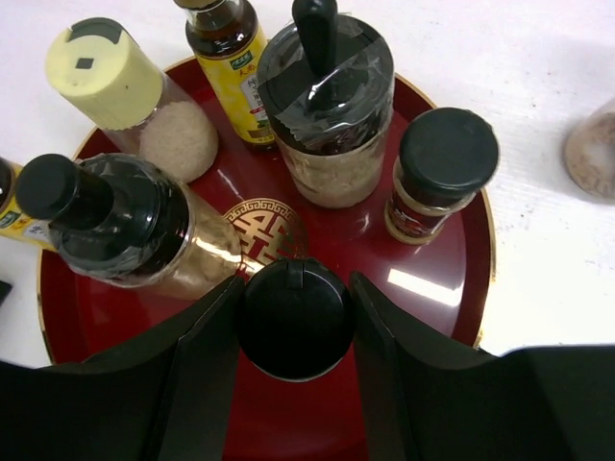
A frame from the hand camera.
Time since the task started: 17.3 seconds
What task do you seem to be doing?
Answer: Handling containers on a tray
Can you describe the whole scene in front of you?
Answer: I'm looking down at a round dark red tray with a gold emblem, resting on a white surface. Several jars and bottles that look like condiments stand on and around it. My dark gripper is at the bottom of the view, with a round black object between its fingers.
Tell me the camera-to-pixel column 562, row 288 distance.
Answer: 23.8 cm
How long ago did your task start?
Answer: The task started 17.3 seconds ago.
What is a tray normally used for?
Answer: Holding or carrying items together
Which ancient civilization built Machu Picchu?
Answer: Machu Picchu was built by the Inca.
